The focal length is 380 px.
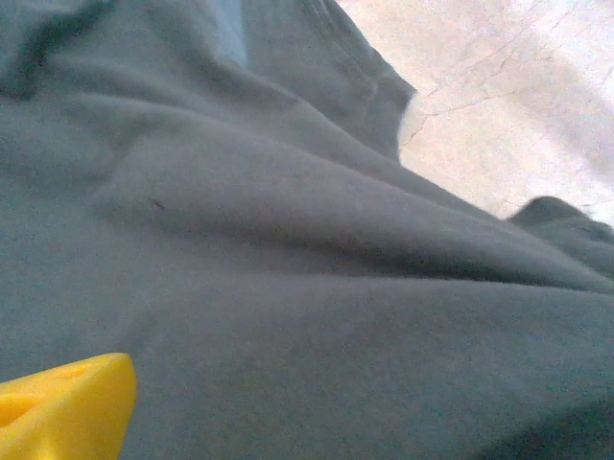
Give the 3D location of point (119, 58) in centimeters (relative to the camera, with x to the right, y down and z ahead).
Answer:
(-11.7, -11.1, 24.0)

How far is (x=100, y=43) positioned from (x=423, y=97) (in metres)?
0.230

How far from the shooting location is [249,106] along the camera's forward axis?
24.8 cm

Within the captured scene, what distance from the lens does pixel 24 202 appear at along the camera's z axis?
0.209m

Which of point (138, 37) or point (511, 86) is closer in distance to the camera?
point (138, 37)

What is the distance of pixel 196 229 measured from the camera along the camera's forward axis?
0.199m

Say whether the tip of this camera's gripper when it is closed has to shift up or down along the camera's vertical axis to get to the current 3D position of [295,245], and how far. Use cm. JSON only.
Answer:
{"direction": "up", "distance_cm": 2.8}

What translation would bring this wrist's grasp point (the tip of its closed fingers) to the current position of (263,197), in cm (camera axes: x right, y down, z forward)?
(-2.0, -5.2, 9.8)

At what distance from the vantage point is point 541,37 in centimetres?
33.0

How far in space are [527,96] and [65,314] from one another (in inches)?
14.33

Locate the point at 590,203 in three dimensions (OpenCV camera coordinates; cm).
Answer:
(22.7, -2.2, 29.2)

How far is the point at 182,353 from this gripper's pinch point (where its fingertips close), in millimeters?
97

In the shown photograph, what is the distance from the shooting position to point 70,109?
0.741ft

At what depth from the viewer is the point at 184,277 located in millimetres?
192

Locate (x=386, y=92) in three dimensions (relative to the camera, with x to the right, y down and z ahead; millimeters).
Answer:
(63, -103, 279)

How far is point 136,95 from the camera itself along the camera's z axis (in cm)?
23.1

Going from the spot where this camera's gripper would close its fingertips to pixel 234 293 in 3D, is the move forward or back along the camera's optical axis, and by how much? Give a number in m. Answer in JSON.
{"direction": "forward", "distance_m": 0.088}

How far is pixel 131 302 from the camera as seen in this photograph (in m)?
0.190

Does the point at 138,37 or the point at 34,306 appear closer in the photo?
the point at 34,306

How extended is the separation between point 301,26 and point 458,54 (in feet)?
0.429

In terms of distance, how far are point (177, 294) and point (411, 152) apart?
18.6 centimetres

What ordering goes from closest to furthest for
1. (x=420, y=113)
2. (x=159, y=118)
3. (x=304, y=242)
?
1. (x=304, y=242)
2. (x=159, y=118)
3. (x=420, y=113)

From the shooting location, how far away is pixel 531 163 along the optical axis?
0.956 ft

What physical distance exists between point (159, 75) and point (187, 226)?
112mm

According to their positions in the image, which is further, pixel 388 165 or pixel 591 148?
pixel 591 148

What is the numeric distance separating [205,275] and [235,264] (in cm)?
1.6

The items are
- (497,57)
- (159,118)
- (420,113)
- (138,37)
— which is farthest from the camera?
(497,57)
